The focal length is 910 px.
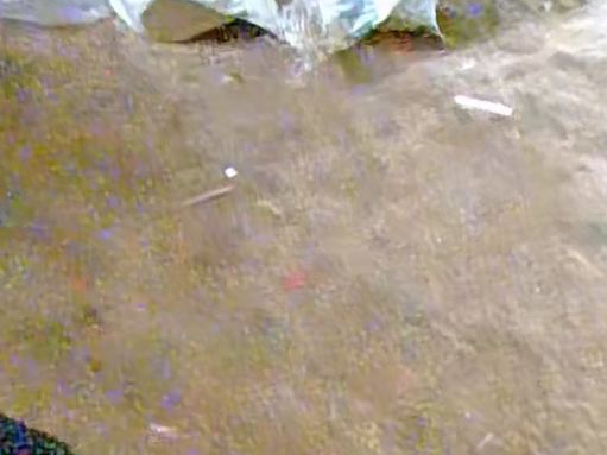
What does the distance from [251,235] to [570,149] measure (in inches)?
16.30

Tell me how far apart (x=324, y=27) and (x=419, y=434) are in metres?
0.519

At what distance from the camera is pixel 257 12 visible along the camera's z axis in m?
1.103

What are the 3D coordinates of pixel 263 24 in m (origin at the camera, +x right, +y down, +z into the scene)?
(-0.049, -0.250, 1.114)

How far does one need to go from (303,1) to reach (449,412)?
1.687 feet

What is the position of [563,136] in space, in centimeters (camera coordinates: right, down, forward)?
(33.0, -11.6, 112.5)

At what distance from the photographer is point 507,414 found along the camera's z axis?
83.4 centimetres

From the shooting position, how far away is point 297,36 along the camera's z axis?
111.7 centimetres

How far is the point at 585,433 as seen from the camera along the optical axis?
0.810 meters

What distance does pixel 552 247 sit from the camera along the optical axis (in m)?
0.998

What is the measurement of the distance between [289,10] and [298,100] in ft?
0.521

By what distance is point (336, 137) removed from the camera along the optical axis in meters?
1.250

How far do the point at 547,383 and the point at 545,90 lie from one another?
0.456m

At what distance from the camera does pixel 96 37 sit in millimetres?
1241

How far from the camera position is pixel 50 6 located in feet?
4.052

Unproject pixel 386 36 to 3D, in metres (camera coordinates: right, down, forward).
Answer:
(0.110, -0.253, 1.186)

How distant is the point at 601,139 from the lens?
1.123 metres

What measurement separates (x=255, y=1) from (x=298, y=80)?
13.7cm
